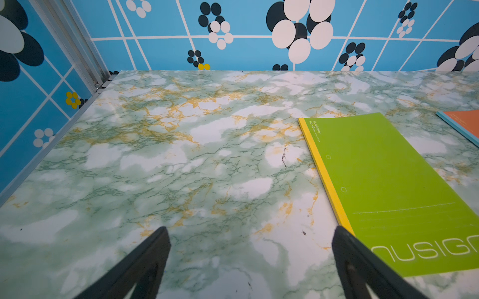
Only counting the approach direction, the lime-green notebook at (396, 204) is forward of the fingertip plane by 8.3 centimeters.
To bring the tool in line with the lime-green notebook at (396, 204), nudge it right.
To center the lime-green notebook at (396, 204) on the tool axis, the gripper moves 17.7 centimeters to the right and 6.6 centimeters down.
